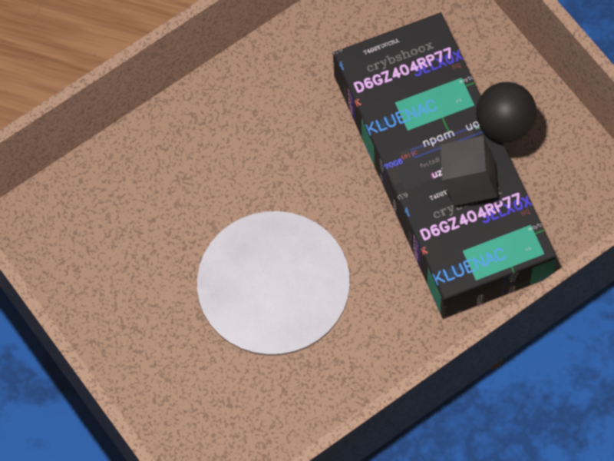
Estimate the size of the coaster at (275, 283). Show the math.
True span ≈ 10.0 cm
Opposite edges: (197, 283), (348, 283)
Span in pixels = 348 − 197 = 151 px
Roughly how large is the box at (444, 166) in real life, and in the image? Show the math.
True span ≈ 19.5 cm
Opposite edges: (385, 32), (502, 295)
Span in pixels = √((502 − 385)² + (295 − 32)²) = 288 px
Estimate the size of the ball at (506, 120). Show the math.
True span ≈ 3.9 cm
Opposite edges: (506, 81), (506, 142)
Span in pixels = 142 − 81 = 61 px
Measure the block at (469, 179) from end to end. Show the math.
True span ≈ 4.0 cm
Opposite edges: (462, 140), (474, 201)
Span in pixels = √((474 − 462)² + (201 − 140)²) = 62 px
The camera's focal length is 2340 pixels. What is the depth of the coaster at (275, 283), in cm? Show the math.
Distance from the camera = focal length × true span / span in pixels = 2340 × 10.0 / 151 = 155.0 cm
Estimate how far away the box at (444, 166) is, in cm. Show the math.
Distance from the camera = focal length × true span / span in pixels = 2340 × 19.5 / 288 = 158.4 cm
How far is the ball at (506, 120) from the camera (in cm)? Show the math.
Distance from the camera = focal length × true span / span in pixels = 2340 × 3.9 / 61 = 149.6 cm
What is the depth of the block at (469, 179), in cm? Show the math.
Distance from the camera = focal length × true span / span in pixels = 2340 × 4.0 / 62 = 151.0 cm
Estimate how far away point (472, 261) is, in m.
1.510
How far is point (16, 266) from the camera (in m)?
1.560
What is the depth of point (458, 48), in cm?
161.1
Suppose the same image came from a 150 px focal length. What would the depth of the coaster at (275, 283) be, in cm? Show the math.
Distance from the camera = focal length × true span / span in pixels = 150 × 10.0 / 151 = 9.9 cm
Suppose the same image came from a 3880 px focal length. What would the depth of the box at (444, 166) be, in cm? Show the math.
Distance from the camera = focal length × true span / span in pixels = 3880 × 19.5 / 288 = 262.7 cm
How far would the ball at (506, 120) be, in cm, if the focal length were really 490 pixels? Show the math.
Distance from the camera = focal length × true span / span in pixels = 490 × 3.9 / 61 = 31.3 cm
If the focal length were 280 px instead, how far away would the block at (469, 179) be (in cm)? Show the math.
Distance from the camera = focal length × true span / span in pixels = 280 × 4.0 / 62 = 18.1 cm
